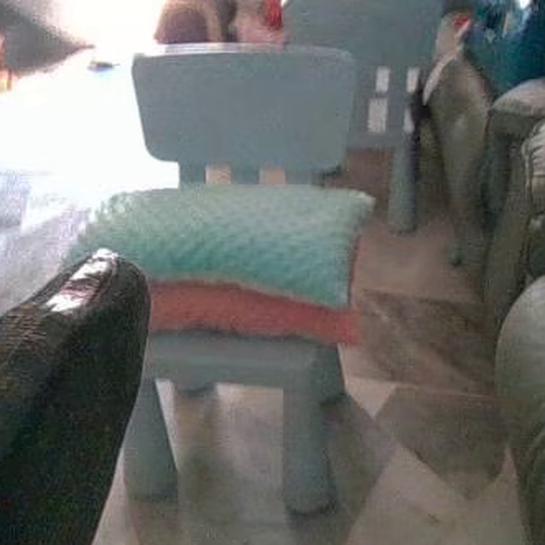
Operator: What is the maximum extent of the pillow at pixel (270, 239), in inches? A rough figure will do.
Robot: Looks like 16 inches.
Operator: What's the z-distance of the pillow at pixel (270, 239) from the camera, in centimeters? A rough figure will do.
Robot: Roughly 91 centimeters.
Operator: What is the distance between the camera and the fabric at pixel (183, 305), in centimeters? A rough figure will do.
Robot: Looks like 95 centimeters.
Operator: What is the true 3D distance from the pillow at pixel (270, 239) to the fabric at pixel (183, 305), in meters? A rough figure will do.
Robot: Roughly 0.16 meters in a straight line.
